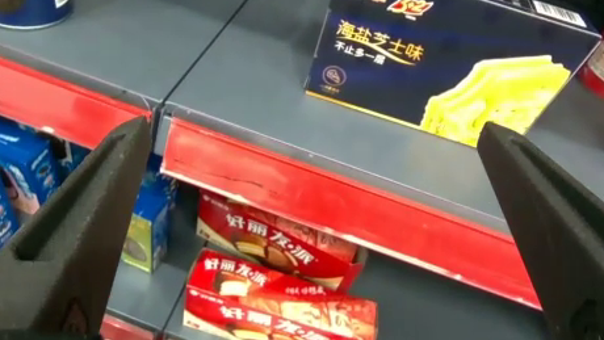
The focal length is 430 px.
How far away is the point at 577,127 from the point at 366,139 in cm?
21.9

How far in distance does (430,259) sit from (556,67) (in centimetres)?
15.3

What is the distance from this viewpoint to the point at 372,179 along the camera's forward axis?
297mm

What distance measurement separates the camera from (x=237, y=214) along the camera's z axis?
25.15 inches

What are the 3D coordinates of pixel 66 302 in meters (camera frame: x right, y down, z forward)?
(-0.041, 0.023, 0.074)

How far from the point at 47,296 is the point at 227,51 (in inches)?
12.06

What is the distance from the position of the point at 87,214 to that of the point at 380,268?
702mm

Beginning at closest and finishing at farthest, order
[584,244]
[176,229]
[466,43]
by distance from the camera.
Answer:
[584,244] < [466,43] < [176,229]

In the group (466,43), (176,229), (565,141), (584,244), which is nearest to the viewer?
(584,244)

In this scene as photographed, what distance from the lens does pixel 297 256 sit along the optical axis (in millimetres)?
642

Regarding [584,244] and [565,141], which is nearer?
[584,244]

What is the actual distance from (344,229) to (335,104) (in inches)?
3.92

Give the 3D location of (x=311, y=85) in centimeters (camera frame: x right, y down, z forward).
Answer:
(0.7, -6.5, 33.2)

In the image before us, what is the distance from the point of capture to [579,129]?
1.305 ft

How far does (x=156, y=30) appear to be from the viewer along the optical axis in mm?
347

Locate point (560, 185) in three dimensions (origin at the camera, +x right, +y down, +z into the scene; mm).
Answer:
(57, 3, 98)

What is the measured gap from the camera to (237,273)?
564mm

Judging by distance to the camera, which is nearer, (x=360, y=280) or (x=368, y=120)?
(x=368, y=120)

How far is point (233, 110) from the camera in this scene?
30.5cm

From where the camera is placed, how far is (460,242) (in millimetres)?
297

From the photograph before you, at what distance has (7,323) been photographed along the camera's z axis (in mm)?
64

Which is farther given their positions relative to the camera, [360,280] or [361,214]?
[360,280]

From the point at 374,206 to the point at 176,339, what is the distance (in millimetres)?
438
